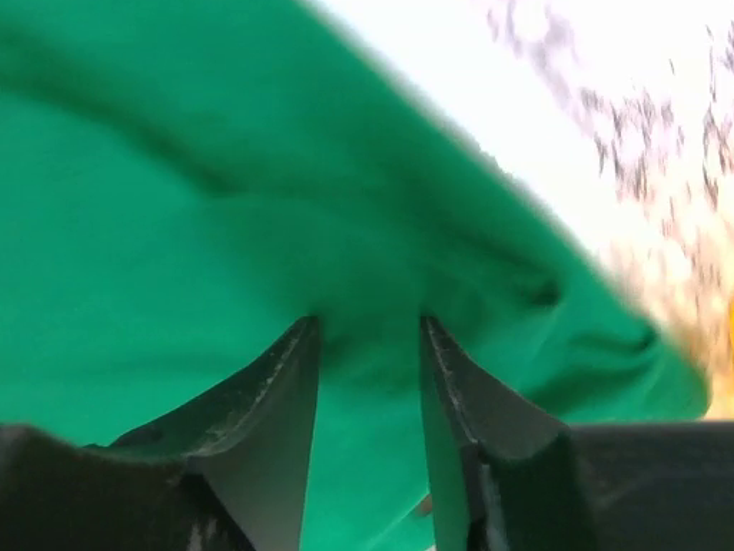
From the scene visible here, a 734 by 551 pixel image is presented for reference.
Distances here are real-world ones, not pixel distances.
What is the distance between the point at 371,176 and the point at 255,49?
1.54 inches

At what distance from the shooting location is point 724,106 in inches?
5.17

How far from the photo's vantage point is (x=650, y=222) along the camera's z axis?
0.487 ft

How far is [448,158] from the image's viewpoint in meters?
0.14

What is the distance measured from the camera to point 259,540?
3.12 inches

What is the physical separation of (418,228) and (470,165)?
20 mm

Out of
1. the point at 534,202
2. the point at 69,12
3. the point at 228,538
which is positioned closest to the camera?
the point at 228,538

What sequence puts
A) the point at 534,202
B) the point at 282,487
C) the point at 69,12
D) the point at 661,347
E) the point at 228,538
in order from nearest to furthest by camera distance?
the point at 228,538 < the point at 282,487 < the point at 69,12 < the point at 534,202 < the point at 661,347

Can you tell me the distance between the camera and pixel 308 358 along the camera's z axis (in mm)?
123

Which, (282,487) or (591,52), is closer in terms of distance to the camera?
(282,487)

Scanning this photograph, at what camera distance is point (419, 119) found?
0.13 meters

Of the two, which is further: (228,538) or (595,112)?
(595,112)

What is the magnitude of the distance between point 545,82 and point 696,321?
92 millimetres

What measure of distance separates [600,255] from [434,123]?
0.06 m

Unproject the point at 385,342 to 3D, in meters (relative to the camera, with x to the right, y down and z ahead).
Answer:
(0.005, 0.019, 0.160)

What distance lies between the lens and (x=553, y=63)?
0.13m

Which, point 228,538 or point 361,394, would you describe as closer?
point 228,538

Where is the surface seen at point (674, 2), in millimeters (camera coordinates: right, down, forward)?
(68, -60, 118)

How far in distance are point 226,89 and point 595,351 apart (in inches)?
4.94

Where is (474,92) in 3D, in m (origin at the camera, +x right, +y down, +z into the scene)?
(0.025, -0.043, 0.129)

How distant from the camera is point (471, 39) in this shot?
0.12 meters

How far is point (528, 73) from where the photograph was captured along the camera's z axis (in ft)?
0.42

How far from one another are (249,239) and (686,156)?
11.3 centimetres
